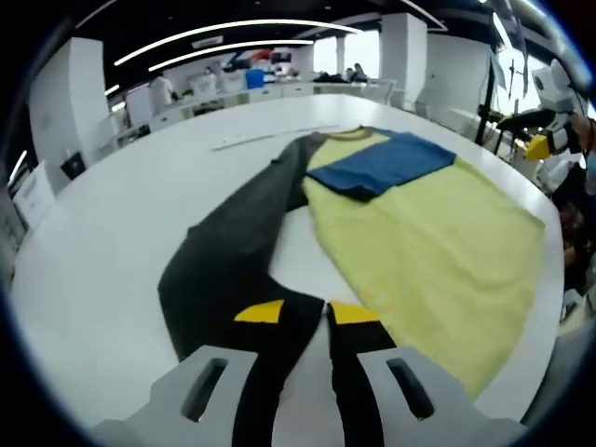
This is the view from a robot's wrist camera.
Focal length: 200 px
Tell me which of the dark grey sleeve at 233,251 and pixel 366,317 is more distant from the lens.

the dark grey sleeve at 233,251

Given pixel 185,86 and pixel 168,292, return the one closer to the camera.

pixel 168,292

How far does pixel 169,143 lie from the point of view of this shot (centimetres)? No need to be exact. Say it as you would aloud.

forty-three centimetres

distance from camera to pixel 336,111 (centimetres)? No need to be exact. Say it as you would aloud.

fifty-six centimetres

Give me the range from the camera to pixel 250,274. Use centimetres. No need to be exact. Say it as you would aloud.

thirteen centimetres

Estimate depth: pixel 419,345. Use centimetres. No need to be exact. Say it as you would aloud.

nine centimetres

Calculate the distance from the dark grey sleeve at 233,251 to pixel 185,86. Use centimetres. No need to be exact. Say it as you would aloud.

six hundred seventy-six centimetres

